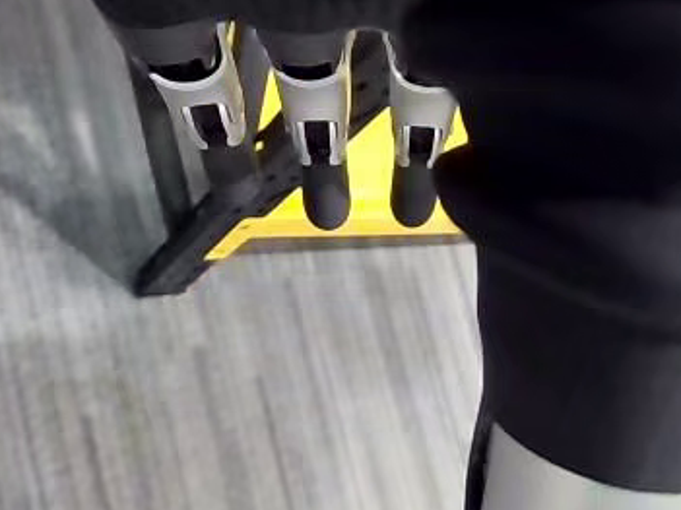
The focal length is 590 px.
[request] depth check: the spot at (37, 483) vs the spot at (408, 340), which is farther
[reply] The spot at (408, 340).
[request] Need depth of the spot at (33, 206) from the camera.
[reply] Approximately 633 mm.
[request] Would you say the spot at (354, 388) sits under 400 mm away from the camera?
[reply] No.
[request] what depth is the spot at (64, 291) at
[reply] Approximately 620 mm.
